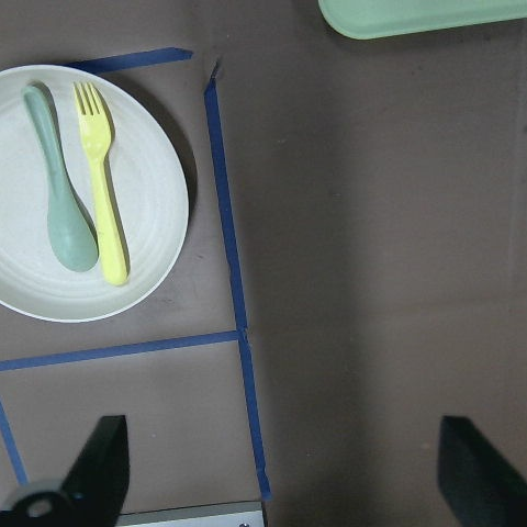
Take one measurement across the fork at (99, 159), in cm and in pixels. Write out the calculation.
Actual size ≈ 16.2 cm
Edges: (88, 83), (119, 284)
Size in pixels = √((119 − 88)² + (284 − 83)²) = 203 px
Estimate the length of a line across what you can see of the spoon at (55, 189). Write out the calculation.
Actual size ≈ 14.9 cm
Edges: (22, 90), (82, 270)
Size in pixels = √((82 − 22)² + (270 − 90)²) = 190 px
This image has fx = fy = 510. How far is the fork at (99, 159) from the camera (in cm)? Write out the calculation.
Depth = focal length × actual size ÷ size in pixels = 510 × 16.2 ÷ 203 = 40.7 cm
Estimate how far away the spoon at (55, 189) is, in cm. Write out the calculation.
Depth = focal length × actual size ÷ size in pixels = 510 × 14.9 ÷ 190 = 40.0 cm
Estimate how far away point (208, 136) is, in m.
0.409
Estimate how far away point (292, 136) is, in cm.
40.9
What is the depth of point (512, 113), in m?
0.405
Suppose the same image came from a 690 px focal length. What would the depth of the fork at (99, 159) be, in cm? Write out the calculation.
Depth = focal length × actual size ÷ size in pixels = 690 × 16.2 ÷ 203 = 55.1 cm
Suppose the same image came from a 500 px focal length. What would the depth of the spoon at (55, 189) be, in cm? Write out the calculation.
Depth = focal length × actual size ÷ size in pixels = 500 × 14.9 ÷ 190 = 39.2 cm
